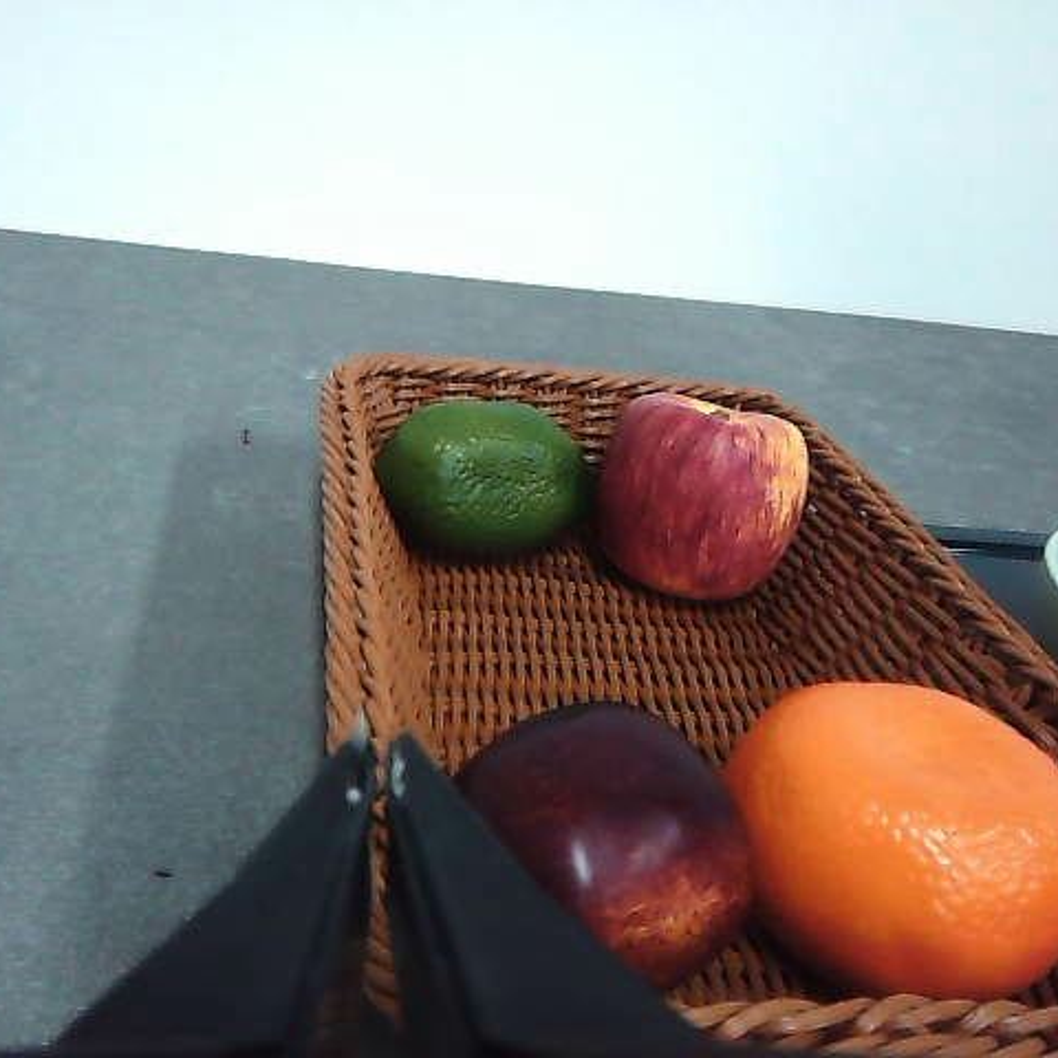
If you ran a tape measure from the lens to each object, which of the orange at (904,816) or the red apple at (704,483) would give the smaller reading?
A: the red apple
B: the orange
B
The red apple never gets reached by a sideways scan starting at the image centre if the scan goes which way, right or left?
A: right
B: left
B
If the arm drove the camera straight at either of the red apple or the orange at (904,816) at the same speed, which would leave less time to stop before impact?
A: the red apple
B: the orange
B
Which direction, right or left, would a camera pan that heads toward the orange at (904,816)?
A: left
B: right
B
